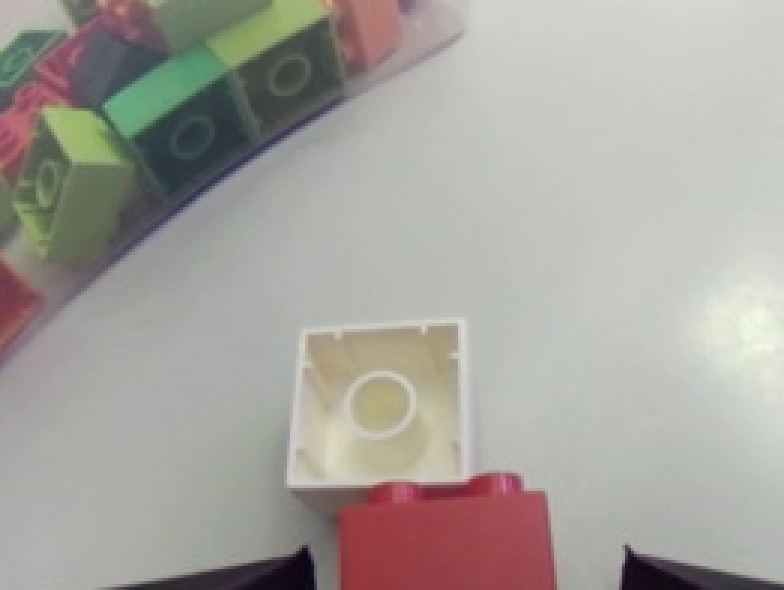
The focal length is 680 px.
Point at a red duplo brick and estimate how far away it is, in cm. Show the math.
Position in the image: (447, 555)
Opposite edges: (340, 558), (553, 550)
Apparent size = √((553 - 340)² + (558 - 550)²) = 213 px
Physical size ≈ 3.2 cm
Distance from the camera = focal length · physical size / apparent size = 680 · 3.2 / 213 = 10.2 cm
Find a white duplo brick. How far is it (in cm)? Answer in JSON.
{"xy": [381, 405], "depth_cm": 12.0}
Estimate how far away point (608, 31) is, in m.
0.19
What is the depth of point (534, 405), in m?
0.14
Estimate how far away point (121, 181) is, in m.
0.15
